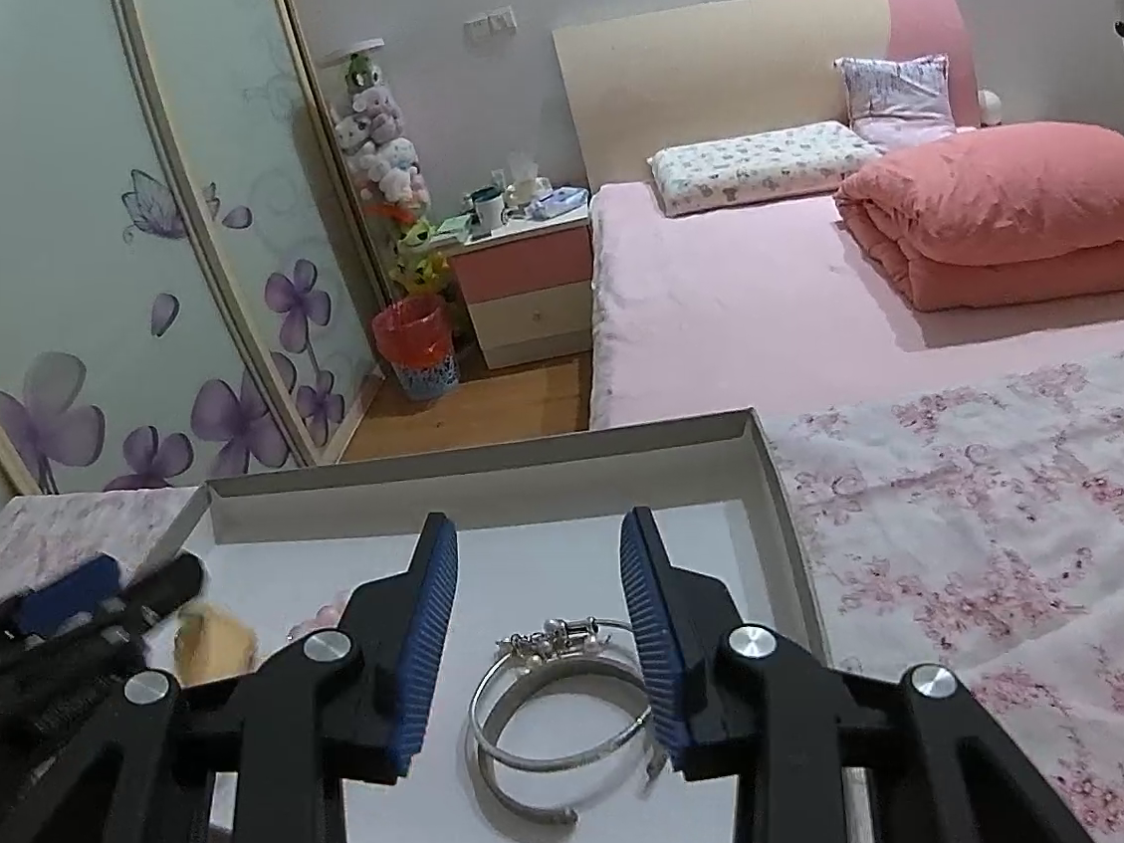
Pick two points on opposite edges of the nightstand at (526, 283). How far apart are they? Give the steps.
Actual size ≈ 45.9 cm
Edge pixels: (513, 221), (543, 358)
Size in pixels = √((543 − 513)² + (358 − 221)²) = 140 px
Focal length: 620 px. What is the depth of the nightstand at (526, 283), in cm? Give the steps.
Depth = focal length × actual size / size in pixels = 620 × 45.9 / 140 = 203.3 cm
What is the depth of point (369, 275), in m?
2.255
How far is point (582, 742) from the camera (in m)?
0.184
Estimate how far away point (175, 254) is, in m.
1.291
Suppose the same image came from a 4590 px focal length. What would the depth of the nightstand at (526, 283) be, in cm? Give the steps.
Depth = focal length × actual size / size in pixels = 4590 × 45.9 / 140 = 1504.9 cm
